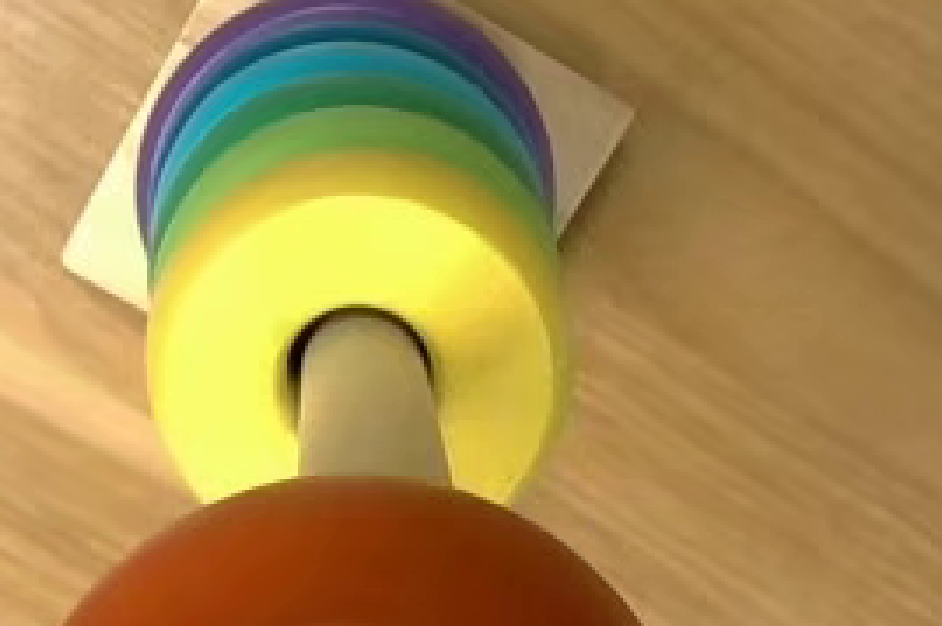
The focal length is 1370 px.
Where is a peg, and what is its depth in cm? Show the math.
Pixel: (365, 393)
Edges: (295, 398), (435, 398)
Span in pixels = 435 - 295 = 140 px
Actual span ≈ 1.4 cm
Depth = focal length · actual span / span in pixels = 1370 · 1.4 / 140 = 13.7 cm
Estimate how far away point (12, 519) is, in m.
0.30
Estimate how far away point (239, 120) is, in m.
0.20
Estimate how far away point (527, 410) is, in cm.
15.5
